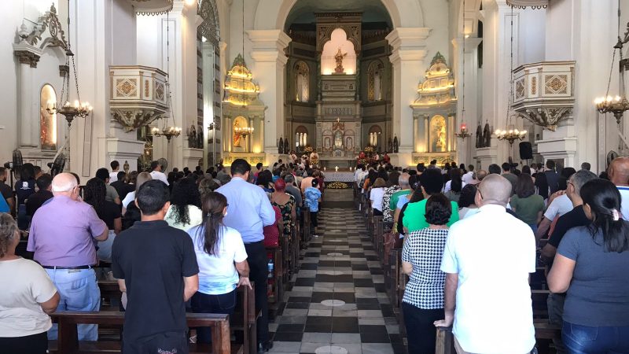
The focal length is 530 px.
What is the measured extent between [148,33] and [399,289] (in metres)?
12.7

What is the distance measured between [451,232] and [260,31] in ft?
78.6

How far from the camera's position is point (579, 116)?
11203 millimetres

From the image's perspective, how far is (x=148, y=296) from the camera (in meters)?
2.88

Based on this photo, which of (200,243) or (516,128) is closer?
(200,243)

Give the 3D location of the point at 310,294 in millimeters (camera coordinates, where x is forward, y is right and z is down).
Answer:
(7312, -60, 1629)

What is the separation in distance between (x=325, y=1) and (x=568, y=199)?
28440mm

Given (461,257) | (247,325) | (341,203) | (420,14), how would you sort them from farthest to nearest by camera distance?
(420,14), (341,203), (247,325), (461,257)

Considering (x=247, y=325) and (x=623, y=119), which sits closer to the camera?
(x=247, y=325)

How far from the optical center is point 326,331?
5.74 meters

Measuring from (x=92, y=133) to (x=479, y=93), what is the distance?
16.2 m

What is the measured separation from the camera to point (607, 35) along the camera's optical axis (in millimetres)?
10930

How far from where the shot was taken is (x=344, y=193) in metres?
22.2

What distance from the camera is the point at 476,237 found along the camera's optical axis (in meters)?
2.82

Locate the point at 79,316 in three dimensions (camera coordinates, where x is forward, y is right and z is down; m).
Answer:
(3.51, -1.57, 0.93)

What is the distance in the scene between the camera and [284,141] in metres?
27.1

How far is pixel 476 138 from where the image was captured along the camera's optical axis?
1861cm

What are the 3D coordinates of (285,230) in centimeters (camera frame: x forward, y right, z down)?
(780, -42, 80)

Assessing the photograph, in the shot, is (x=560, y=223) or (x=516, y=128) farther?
(x=516, y=128)

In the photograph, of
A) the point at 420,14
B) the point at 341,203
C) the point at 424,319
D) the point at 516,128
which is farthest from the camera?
the point at 420,14

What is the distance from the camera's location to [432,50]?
25.5 metres

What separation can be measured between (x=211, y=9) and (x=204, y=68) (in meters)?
2.48

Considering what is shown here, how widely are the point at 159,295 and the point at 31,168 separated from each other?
6.50 meters
